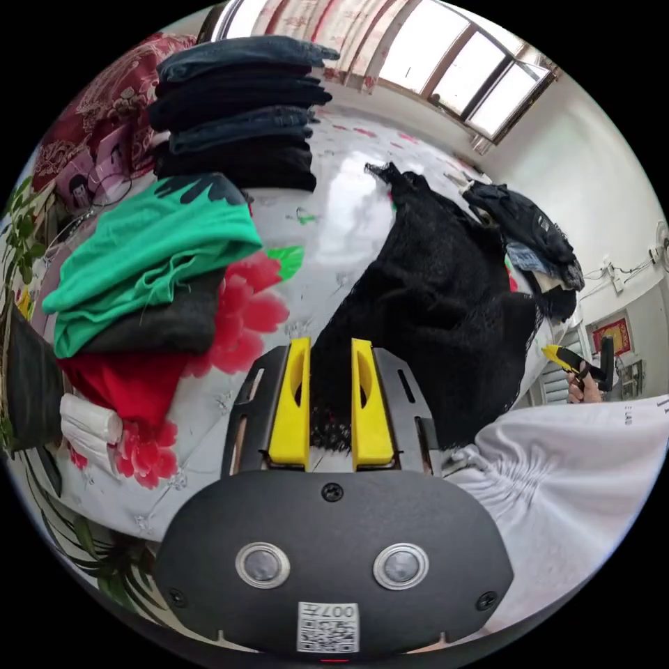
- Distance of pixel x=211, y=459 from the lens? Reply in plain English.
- In this image, the depth of pixel x=211, y=459 is roughly 15.8 centimetres.
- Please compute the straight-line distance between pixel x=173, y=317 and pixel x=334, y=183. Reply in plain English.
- The direct distance between pixel x=173, y=317 and pixel x=334, y=183 works out to 42.1 centimetres.
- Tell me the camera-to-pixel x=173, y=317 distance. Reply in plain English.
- Relative to the camera, pixel x=173, y=317 sits at a depth of 13.5 centimetres.
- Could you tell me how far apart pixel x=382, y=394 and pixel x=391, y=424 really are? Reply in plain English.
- The 3D distance between pixel x=382, y=394 and pixel x=391, y=424 comes to 1.6 centimetres.
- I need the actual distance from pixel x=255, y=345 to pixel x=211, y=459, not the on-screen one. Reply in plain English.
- The estimated distance from pixel x=211, y=459 to pixel x=255, y=345 is 13.6 centimetres.
